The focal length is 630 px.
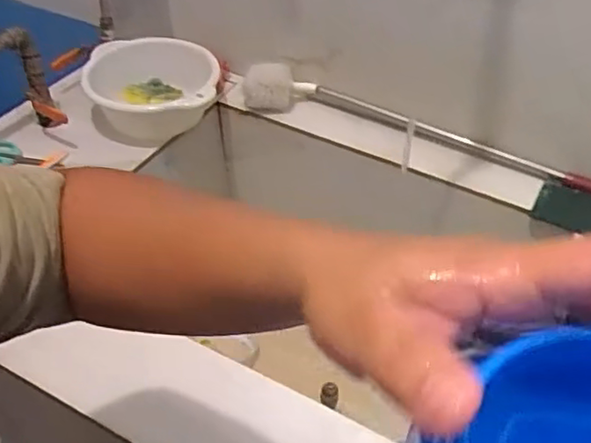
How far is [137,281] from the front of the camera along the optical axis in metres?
0.36

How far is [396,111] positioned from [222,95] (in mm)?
288

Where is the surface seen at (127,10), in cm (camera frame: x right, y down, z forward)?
(-27.6, -34.9, 104.1)

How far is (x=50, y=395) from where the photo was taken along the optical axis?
657 mm

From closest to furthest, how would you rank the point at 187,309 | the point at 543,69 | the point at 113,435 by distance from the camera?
the point at 187,309
the point at 113,435
the point at 543,69

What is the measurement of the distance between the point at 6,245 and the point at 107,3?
0.78 meters

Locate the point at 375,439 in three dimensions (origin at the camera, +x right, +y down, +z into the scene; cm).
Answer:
(7.9, 21.5, 62.4)

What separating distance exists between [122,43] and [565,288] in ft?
3.15

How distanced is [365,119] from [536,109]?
26.7 centimetres

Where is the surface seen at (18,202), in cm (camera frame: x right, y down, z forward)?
(-15.9, -1.1, 36.3)

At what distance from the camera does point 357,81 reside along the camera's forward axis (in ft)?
3.33

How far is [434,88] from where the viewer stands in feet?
3.32

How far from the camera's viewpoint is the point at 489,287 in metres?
0.22

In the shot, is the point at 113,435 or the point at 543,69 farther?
the point at 543,69

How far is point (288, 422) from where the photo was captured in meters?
0.64

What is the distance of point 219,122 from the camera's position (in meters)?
1.09

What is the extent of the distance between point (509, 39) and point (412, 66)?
151mm

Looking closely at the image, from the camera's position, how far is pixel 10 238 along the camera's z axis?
35.6 cm

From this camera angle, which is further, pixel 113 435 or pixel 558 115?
pixel 558 115

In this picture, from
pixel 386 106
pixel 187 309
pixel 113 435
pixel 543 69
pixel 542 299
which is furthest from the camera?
pixel 386 106

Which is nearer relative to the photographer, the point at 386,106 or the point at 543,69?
the point at 543,69

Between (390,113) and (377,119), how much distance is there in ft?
0.07

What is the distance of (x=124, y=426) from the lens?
63.0cm
